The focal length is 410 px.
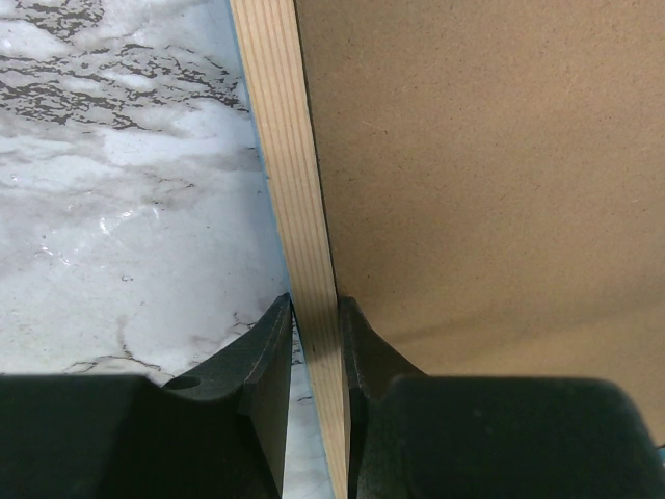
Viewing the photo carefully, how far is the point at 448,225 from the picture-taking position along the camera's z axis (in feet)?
0.479

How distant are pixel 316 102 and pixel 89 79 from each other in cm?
6.2

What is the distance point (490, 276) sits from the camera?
161mm

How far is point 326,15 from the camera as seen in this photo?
109 millimetres

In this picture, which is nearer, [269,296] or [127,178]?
[127,178]

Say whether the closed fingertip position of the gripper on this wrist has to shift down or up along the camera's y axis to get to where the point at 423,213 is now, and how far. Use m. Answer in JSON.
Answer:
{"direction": "up", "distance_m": 0.033}

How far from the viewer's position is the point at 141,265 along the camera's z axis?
13.5 centimetres

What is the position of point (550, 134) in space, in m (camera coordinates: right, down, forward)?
(0.073, -0.041, 0.138)

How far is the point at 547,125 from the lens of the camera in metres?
0.137

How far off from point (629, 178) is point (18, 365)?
234 mm

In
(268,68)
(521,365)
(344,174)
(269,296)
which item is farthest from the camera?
(521,365)

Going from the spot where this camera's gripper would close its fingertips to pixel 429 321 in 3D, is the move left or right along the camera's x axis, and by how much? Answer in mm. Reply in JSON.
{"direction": "right", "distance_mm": 45}

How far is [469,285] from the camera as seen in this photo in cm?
16.0

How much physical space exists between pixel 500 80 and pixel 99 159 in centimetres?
12.4

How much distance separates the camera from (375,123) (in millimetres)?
125

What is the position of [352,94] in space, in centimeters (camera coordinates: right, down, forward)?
(0.5, -4.7, 12.0)

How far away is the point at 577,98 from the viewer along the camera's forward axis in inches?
5.29

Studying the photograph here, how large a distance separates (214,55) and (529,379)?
0.375 ft

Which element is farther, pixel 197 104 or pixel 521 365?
pixel 521 365

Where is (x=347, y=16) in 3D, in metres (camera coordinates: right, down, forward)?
(0.003, -0.065, 0.110)

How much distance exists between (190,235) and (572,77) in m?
0.135

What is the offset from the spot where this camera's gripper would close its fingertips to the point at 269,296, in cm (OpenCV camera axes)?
(-1.8, -0.3, 0.3)

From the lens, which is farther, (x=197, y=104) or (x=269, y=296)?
(x=269, y=296)

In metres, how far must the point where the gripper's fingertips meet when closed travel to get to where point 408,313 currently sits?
0.037

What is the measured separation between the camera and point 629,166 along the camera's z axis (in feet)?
0.497

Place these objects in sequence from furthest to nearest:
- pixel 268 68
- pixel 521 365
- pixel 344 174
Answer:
1. pixel 521 365
2. pixel 344 174
3. pixel 268 68

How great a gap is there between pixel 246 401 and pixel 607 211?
0.160 metres
